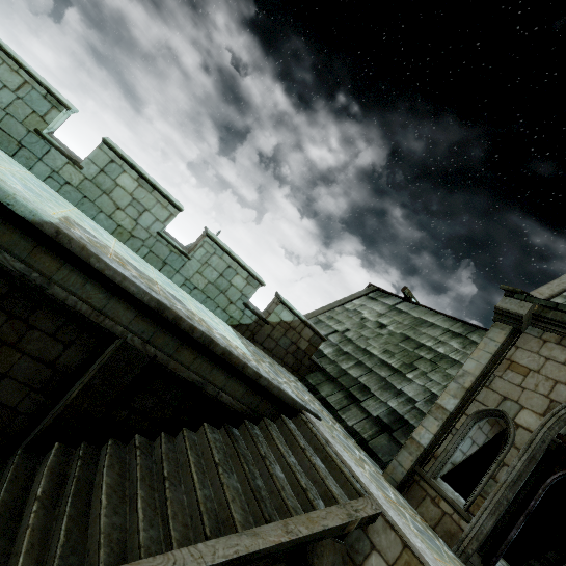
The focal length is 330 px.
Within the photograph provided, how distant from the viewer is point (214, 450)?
5.47 metres

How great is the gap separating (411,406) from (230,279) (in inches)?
243

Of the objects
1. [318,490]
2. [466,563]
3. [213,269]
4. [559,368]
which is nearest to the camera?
[318,490]

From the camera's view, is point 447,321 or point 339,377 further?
point 447,321

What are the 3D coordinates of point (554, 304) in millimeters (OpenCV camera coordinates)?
(5373, 426, 6720)

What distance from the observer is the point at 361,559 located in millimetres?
4532

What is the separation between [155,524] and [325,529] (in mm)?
2140

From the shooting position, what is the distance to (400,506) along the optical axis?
580 cm

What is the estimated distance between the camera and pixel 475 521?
18.9ft

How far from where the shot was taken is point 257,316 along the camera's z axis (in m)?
10.2

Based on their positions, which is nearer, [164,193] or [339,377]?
[164,193]

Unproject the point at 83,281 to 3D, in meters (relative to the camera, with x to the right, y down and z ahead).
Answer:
(-2.89, -0.02, 4.75)

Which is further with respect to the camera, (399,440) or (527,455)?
(399,440)

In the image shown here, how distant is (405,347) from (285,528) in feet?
28.9

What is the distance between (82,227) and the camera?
608 centimetres

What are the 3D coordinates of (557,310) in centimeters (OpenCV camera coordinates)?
(564, 55, 697)

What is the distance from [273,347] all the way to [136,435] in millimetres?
5638

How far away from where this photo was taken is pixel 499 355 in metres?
7.20

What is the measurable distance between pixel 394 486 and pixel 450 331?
6.94 meters

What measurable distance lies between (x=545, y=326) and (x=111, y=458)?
8.35m

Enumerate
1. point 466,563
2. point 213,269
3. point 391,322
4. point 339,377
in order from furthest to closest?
point 391,322
point 339,377
point 213,269
point 466,563

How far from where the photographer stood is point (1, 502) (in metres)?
4.10

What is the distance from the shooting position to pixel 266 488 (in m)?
5.14
